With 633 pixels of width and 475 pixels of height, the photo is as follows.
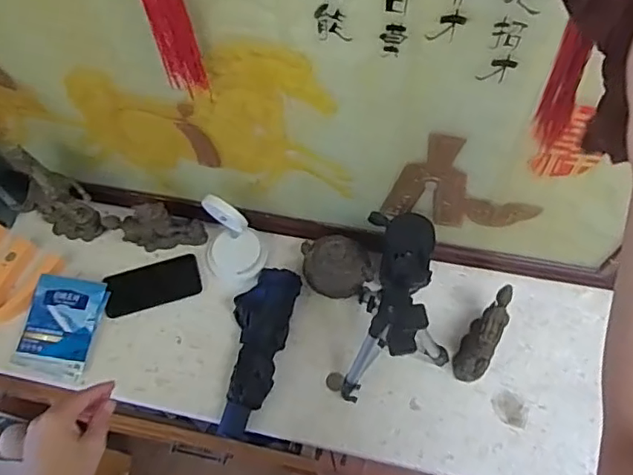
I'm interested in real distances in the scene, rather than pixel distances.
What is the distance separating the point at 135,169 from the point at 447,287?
21.19 inches

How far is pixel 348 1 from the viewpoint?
54.2cm

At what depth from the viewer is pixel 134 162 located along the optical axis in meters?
0.913

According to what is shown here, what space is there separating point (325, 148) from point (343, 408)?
386mm

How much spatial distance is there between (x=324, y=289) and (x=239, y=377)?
0.629ft

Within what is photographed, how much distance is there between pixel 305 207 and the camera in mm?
916

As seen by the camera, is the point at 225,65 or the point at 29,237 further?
the point at 29,237

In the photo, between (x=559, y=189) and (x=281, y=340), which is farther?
(x=281, y=340)

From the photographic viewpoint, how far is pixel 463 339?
0.903 m

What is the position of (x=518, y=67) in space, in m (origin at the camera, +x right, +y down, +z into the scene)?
(0.199, -0.167, 0.565)

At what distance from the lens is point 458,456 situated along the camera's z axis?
2.718 feet

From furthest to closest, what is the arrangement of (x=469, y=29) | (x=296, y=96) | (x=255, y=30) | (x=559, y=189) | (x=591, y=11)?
(x=559, y=189) > (x=296, y=96) > (x=255, y=30) > (x=469, y=29) > (x=591, y=11)

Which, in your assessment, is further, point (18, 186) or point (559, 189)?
point (18, 186)

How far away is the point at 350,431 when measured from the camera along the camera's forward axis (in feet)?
2.777

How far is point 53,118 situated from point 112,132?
0.281ft

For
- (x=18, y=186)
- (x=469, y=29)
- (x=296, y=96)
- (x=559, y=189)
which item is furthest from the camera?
(x=18, y=186)

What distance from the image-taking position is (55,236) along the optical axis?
3.312 feet

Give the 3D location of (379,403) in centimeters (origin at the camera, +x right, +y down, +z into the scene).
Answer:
(9.4, 24.9, 86.1)

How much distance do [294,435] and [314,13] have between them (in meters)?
0.583

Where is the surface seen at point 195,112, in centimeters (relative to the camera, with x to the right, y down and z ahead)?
(-15.7, -16.3, 74.9)

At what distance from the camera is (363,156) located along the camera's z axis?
0.783 meters

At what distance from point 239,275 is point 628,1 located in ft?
2.363

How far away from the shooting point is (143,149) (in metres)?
0.887
